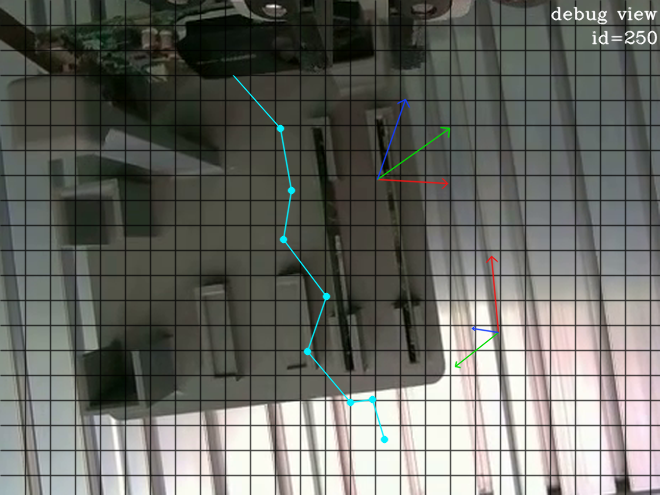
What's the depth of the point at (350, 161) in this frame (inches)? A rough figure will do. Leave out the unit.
13
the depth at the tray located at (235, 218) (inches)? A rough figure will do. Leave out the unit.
13
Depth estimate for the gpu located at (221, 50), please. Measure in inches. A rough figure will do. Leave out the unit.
11
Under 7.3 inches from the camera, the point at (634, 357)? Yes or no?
No.
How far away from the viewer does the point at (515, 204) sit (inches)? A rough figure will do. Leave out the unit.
13
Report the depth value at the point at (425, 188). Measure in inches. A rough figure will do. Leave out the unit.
13
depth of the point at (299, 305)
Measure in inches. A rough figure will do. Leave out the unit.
13
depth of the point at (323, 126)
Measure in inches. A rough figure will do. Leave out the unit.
12
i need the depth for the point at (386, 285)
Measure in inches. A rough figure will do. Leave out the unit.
13
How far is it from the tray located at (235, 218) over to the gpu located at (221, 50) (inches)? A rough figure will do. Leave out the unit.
4
